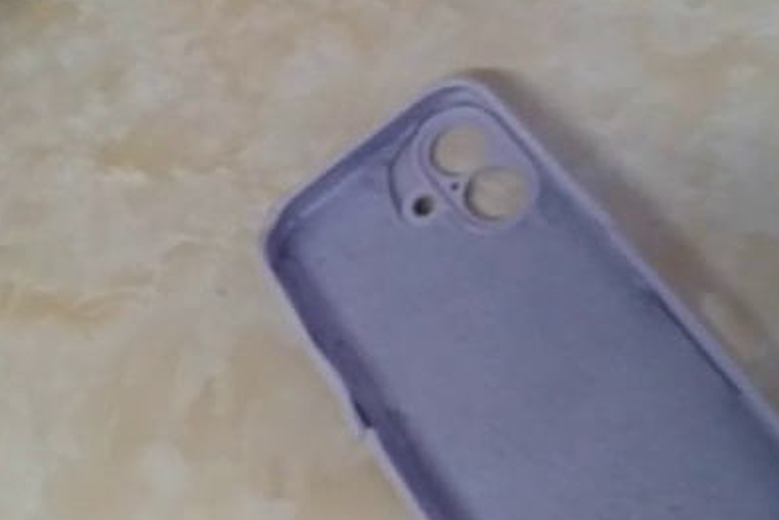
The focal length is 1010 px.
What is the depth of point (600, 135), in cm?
25.4
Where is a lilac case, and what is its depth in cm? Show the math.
Position in the image: (619, 497)
Opposite edges: (408, 493), (671, 294)
Apparent size = √((671 − 408)² + (493 − 294)²) = 330 px
True size ≈ 7.6 cm
Distance from the camera = focal length × true size / apparent size = 1010 × 7.6 / 330 = 23.3 cm
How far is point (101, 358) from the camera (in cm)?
28.1
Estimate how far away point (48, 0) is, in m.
0.352
